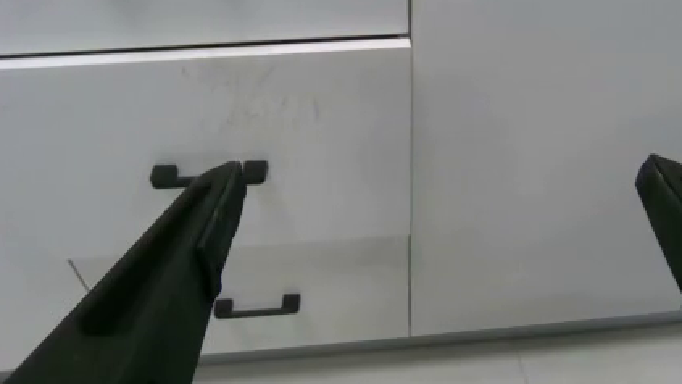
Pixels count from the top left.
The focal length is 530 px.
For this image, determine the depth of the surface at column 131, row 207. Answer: 0.545 meters.
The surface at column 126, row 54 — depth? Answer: 0.457 meters.
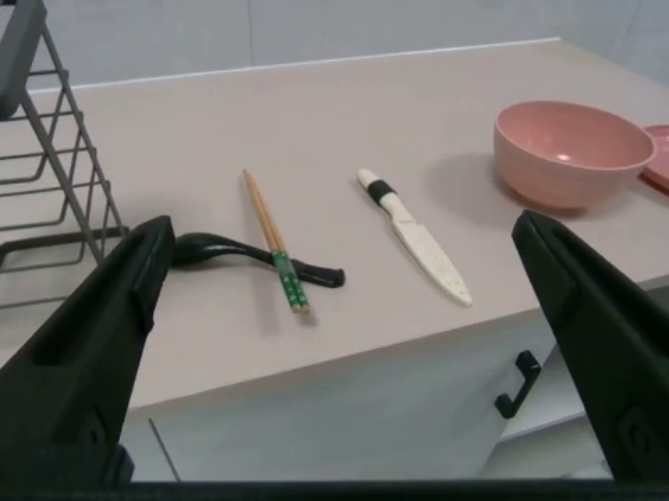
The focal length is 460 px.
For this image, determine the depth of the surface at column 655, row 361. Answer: 0.080 meters.
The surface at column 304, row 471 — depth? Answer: 0.477 meters.
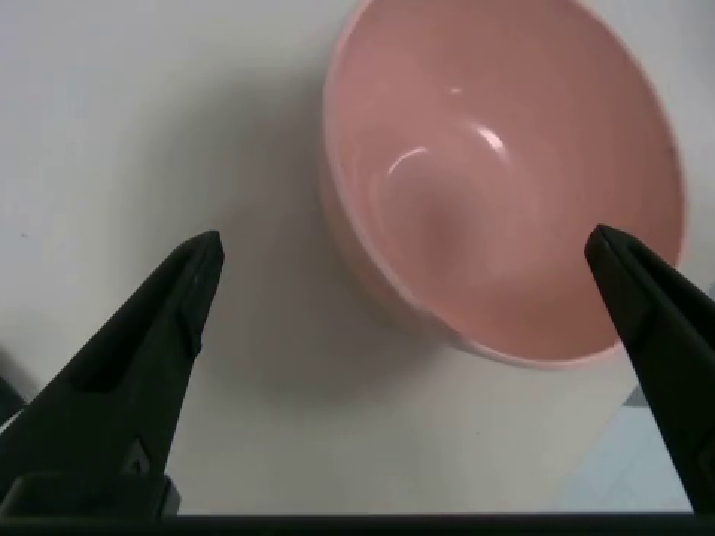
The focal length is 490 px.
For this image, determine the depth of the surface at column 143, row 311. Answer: 0.097 meters.
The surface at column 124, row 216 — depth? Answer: 0.196 meters.
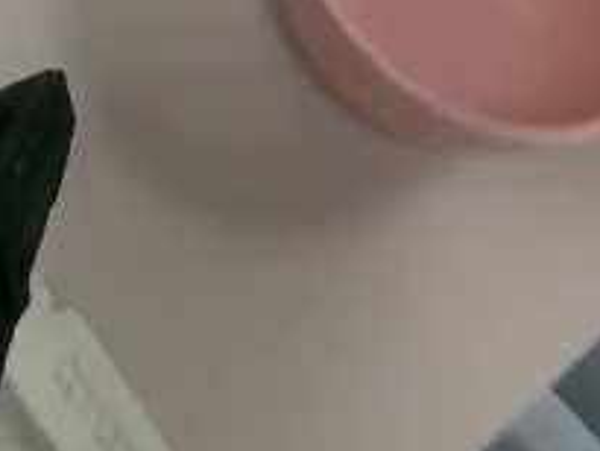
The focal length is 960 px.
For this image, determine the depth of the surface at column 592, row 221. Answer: 0.375 meters.
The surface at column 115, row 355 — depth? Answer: 0.304 meters.
